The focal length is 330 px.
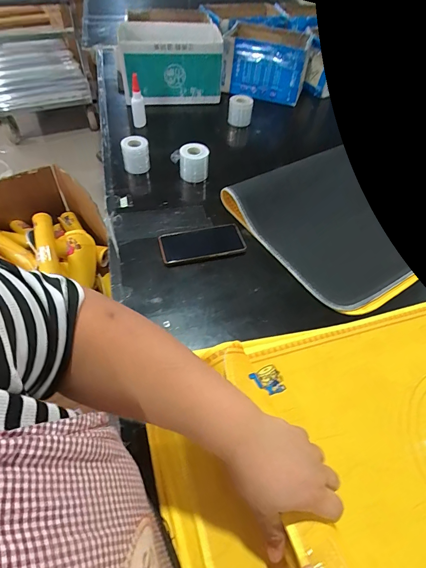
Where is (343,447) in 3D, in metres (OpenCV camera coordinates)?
(0.166, 0.209, 0.422)

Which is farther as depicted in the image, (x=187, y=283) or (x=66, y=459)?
(x=187, y=283)

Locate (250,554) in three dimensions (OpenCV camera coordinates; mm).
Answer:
(38, 279, 341)

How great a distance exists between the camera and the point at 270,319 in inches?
22.61

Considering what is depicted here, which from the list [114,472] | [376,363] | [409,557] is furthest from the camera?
[376,363]

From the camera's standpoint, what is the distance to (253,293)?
615 millimetres

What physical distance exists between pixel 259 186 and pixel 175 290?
300 mm

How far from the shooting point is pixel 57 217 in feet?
4.33

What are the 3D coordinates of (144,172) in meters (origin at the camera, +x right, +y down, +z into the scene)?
(-0.170, -0.275, 0.815)

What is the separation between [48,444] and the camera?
184 mm

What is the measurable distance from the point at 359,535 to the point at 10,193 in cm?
133.4

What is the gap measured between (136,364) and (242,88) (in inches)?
41.62

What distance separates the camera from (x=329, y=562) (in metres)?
0.30

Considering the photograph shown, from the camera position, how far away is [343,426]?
438mm

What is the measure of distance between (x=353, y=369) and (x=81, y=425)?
0.40 metres

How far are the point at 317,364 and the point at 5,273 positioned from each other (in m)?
0.41

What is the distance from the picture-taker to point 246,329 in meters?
0.56

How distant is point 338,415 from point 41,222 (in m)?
1.15

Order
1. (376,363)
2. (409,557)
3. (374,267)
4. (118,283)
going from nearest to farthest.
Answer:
(409,557), (376,363), (118,283), (374,267)

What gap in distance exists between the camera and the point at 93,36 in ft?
4.33

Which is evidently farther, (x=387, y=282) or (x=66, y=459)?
(x=387, y=282)

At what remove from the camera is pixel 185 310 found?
58.2 centimetres

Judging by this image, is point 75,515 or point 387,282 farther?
point 387,282
